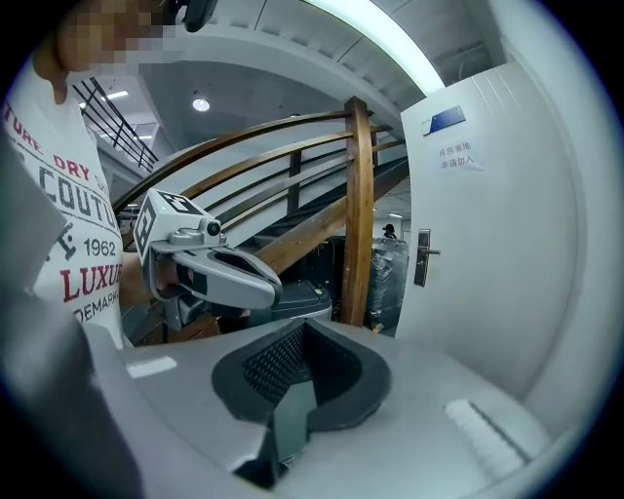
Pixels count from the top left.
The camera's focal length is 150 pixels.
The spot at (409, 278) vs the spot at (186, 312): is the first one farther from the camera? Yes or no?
yes

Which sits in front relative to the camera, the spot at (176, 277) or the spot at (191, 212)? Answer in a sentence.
In this photo, of the spot at (176, 277) and the spot at (191, 212), the one closer to the camera is the spot at (176, 277).

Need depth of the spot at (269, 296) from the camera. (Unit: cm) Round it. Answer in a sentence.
The distance between the lens and the spot at (269, 296) is 11 centimeters.

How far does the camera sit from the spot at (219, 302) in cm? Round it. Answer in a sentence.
The spot at (219, 302) has a depth from the camera of 11 centimeters.

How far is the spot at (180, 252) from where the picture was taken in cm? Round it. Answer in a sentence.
Seen from the camera, the spot at (180, 252) lies at a depth of 11 centimeters.

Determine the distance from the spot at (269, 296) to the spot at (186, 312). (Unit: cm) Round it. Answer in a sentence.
The spot at (269, 296) and the spot at (186, 312) sit about 9 centimeters from each other.

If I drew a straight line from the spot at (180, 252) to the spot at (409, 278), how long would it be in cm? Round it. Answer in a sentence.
Going straight from the spot at (180, 252) to the spot at (409, 278) covers 42 centimeters.

